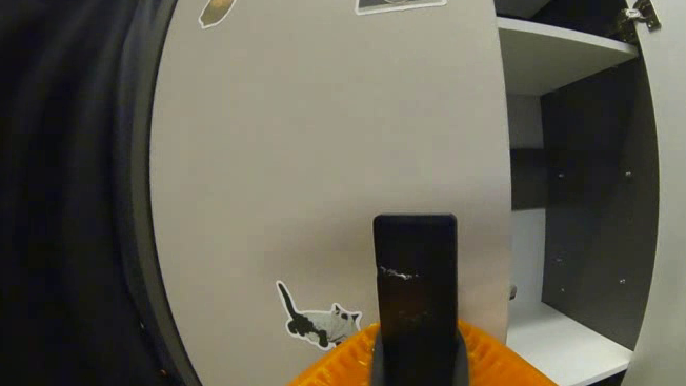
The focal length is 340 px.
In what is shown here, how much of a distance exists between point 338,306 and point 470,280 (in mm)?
69

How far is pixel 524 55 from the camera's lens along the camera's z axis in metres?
0.321

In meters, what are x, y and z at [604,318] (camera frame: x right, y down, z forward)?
(0.362, 0.216, 0.344)

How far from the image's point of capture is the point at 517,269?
0.547m

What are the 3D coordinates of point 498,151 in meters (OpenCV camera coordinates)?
(0.066, -0.020, 0.132)

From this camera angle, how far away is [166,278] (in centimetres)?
23.1

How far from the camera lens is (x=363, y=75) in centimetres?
15.3

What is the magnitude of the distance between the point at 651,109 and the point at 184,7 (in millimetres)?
476

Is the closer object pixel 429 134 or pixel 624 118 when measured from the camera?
pixel 429 134

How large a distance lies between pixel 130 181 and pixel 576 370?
52.8cm

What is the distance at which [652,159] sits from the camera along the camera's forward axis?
251mm

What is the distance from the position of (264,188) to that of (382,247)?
0.294 ft

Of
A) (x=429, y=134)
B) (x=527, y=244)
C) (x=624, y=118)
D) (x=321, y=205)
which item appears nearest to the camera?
(x=429, y=134)

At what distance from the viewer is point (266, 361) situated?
0.194m

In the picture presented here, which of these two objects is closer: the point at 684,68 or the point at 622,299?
the point at 684,68

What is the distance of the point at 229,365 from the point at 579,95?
1.849 feet

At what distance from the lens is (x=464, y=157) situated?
13.7 cm

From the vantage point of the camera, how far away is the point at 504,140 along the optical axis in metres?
0.131

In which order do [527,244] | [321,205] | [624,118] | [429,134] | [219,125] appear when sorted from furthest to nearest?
1. [527,244]
2. [624,118]
3. [219,125]
4. [321,205]
5. [429,134]

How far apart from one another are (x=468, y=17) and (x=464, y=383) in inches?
6.84

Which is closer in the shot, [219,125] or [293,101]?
[293,101]

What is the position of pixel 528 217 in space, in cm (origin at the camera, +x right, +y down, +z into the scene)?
(33.1, 5.3, 53.7)

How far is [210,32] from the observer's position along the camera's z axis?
0.662ft
